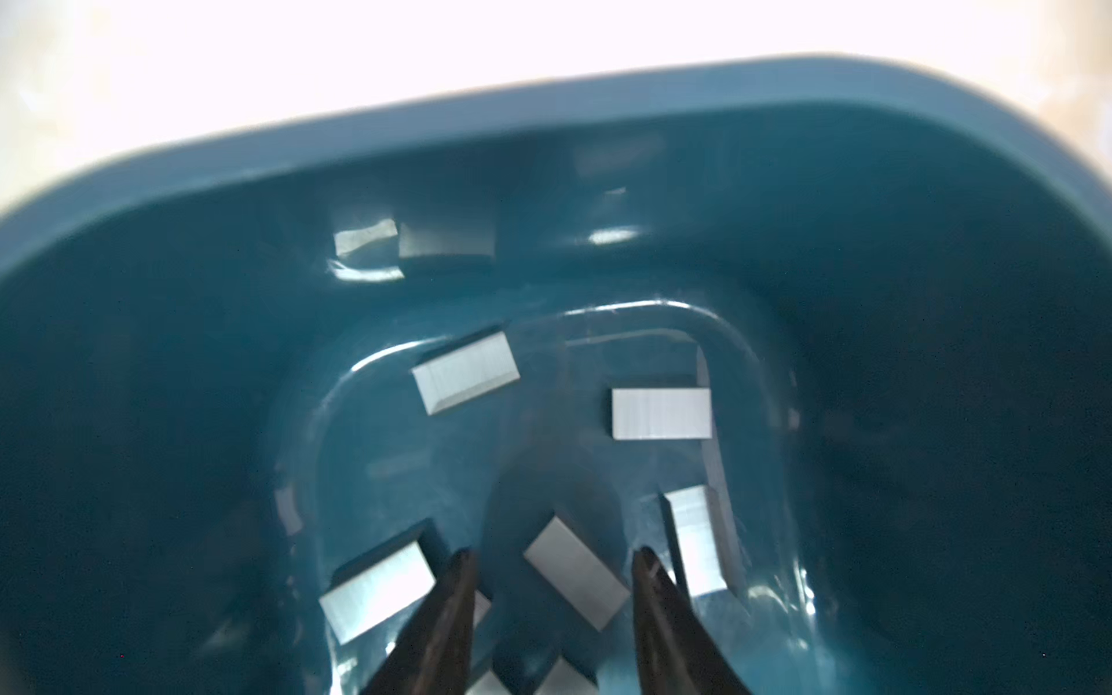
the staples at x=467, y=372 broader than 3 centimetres nope
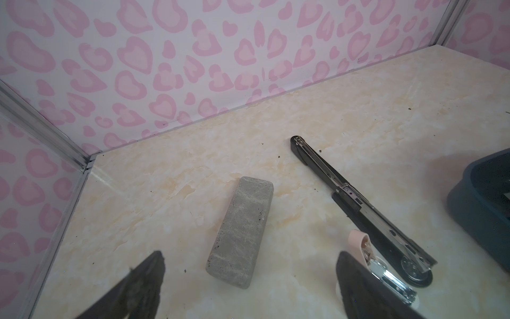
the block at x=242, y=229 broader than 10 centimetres nope
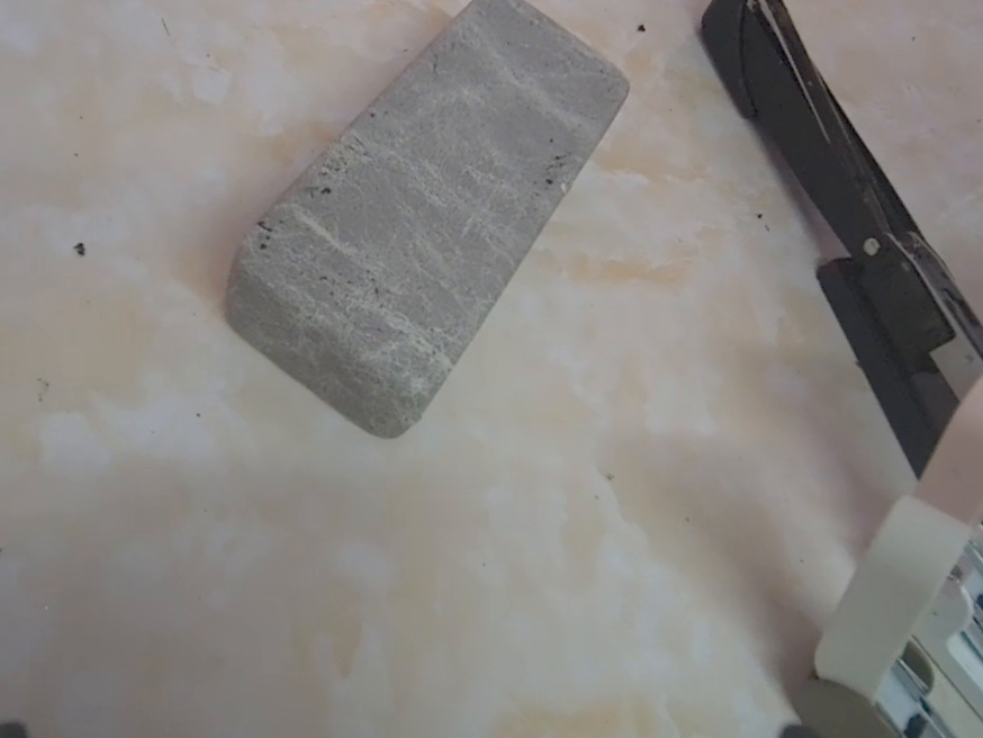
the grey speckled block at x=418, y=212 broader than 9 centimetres nope
